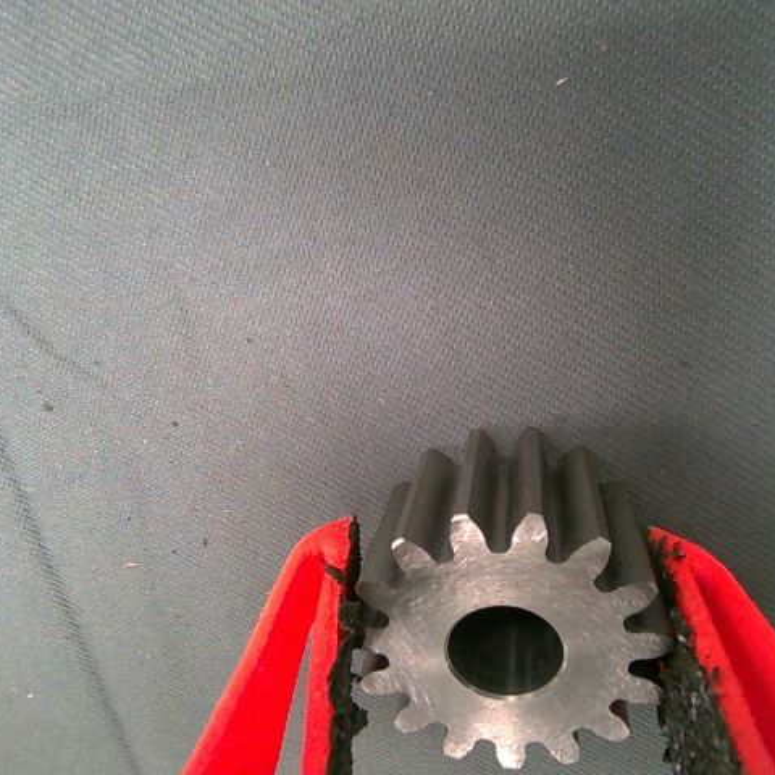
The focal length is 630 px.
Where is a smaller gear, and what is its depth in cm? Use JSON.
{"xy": [509, 648], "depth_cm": 8.5}
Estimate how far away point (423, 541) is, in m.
0.077
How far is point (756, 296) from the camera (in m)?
0.087
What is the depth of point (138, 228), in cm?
9.5
